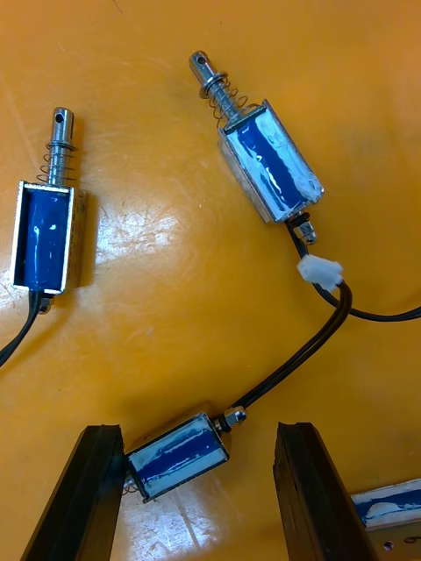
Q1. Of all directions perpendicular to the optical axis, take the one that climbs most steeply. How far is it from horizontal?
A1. 9 degrees

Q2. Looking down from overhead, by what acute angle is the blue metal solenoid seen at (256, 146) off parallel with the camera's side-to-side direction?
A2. 62 degrees

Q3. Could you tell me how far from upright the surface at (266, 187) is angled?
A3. 80 degrees

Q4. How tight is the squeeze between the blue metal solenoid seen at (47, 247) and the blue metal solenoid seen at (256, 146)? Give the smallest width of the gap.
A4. 3.6 cm

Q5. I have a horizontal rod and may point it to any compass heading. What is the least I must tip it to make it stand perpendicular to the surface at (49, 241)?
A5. 87 degrees

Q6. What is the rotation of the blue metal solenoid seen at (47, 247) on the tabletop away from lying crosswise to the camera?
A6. 83 degrees

